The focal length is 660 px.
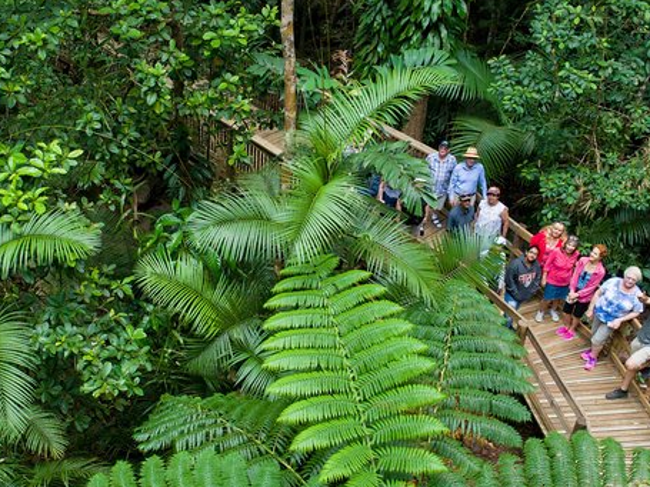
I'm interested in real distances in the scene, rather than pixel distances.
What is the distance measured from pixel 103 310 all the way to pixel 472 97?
7.36m

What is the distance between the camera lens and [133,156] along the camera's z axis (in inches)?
253

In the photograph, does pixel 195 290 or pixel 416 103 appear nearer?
pixel 195 290

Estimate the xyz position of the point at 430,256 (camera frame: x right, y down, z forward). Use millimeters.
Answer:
(910, 112, 5878)

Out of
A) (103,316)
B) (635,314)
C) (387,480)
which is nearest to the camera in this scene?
(387,480)

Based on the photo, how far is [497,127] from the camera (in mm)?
10444

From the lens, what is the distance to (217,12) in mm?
6207

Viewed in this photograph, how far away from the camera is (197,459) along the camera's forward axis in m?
4.49

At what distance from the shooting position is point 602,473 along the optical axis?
4725mm

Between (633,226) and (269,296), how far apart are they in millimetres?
6355

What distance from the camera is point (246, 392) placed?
5.71 m

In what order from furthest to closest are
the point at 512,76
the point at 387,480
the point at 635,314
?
the point at 512,76 → the point at 635,314 → the point at 387,480

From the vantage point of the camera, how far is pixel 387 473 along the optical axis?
447 centimetres

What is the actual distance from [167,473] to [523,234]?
5.39 meters

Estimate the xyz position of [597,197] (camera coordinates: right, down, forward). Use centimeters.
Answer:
(359, -61, 915)

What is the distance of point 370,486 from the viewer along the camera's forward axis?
4214 millimetres

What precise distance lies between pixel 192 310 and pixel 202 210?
3.04ft

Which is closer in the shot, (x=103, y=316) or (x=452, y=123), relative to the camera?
(x=103, y=316)

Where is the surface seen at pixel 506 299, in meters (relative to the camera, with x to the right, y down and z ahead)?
(2.05, 0.63, 7.78)

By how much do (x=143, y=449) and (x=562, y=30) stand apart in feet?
23.9

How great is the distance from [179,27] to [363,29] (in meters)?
4.69

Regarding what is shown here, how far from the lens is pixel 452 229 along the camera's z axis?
7.89 meters
